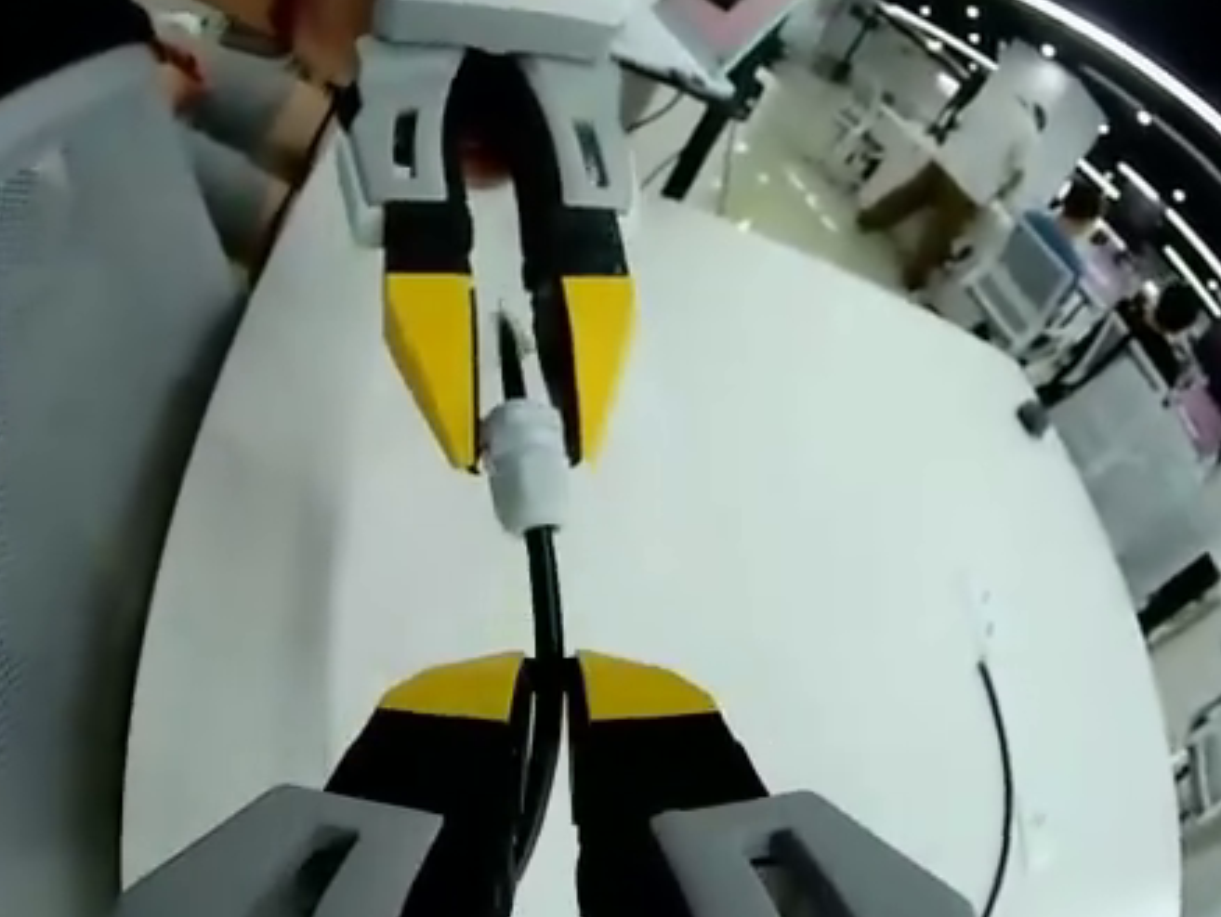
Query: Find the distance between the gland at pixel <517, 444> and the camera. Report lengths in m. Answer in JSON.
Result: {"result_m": 0.136}
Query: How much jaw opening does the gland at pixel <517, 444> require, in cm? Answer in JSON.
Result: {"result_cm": 1.8}
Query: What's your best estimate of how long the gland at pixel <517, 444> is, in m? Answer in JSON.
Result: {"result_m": 0.031}
